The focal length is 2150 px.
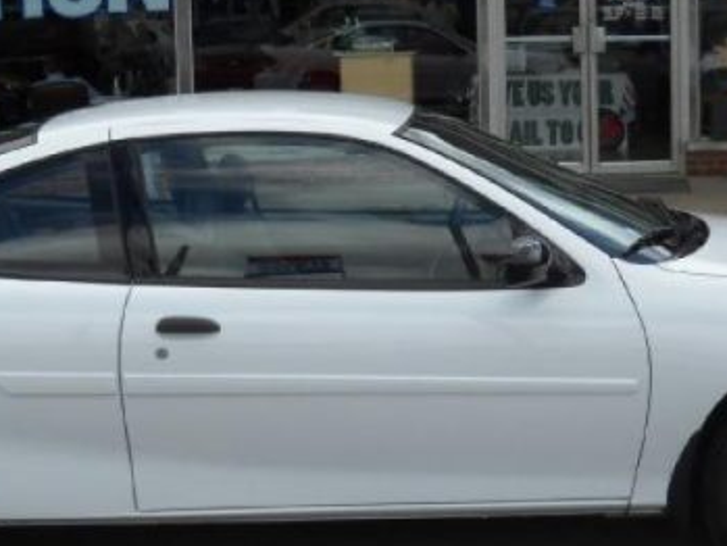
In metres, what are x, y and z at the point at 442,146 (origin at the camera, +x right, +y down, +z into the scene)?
(0.24, -0.39, 6.68)

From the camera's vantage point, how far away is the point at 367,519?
256 inches

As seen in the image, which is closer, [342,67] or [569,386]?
[569,386]

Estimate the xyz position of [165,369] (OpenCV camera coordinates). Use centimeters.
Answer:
(-58, 28, 628)

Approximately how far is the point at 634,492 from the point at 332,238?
1173 mm

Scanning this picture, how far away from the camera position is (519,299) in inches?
249

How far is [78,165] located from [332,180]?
78 centimetres

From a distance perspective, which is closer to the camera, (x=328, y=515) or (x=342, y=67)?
(x=328, y=515)

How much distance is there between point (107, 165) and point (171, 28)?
1116 centimetres

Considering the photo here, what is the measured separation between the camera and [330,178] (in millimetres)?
6474

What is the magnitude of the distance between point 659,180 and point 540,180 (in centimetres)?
995

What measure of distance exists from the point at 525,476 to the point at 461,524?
3.27ft

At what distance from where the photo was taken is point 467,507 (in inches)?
251

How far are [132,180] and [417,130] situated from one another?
92cm

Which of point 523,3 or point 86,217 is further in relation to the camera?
point 523,3

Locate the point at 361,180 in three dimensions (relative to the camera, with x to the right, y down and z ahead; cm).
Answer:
(-1, -28, 647)

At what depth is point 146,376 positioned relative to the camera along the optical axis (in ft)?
20.6

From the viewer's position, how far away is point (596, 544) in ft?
23.1

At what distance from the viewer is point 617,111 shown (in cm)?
1711

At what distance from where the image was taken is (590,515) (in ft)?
22.2

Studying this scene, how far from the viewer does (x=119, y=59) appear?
1765 cm
